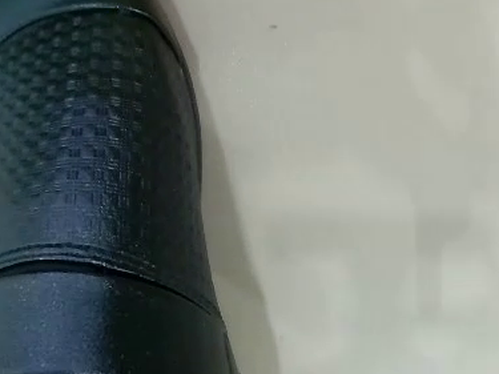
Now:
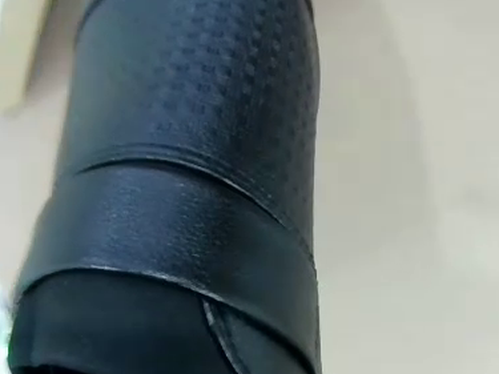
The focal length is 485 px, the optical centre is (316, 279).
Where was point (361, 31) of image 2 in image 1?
[327, 17]
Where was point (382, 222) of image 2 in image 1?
[268, 341]
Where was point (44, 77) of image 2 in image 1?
out of view
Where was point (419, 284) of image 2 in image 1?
out of view
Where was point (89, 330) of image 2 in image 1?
on the gripper
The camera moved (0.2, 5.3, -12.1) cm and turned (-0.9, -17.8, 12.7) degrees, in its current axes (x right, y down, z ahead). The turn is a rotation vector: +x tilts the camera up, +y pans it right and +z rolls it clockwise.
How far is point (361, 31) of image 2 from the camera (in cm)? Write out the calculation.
In image 1: (327, 17)
Lens distortion: too large to triangulate
Estimated depth ≈ 26.1 cm
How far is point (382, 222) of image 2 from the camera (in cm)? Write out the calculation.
In image 1: (268, 341)
Lens distortion: small
Corrected for the turn = (268, 341) rotated by (0.9, 17.8, -12.7) degrees = (434, 327)
Parallax in y = 327 − 222 = 105 px
Pixels from centre = 327 − 279 = 48 px
Depth = (focal length × move down − pixels from centre × move ahead) / parallax = (485 × 5.3 − 48 × (-12.1)) / 105 = (2570.5 − (-580.8)) / 105 = 3151.3 / 105 = 30.0 cm
